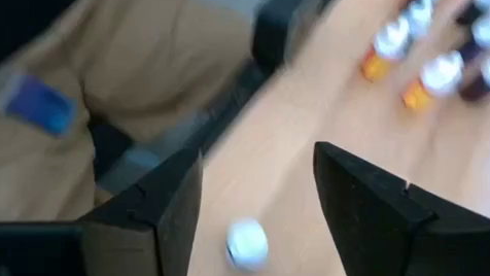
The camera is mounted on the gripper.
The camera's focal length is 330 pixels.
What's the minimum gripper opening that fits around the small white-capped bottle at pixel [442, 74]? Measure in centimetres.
2.3

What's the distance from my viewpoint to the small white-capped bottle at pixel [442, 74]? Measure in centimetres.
21.0

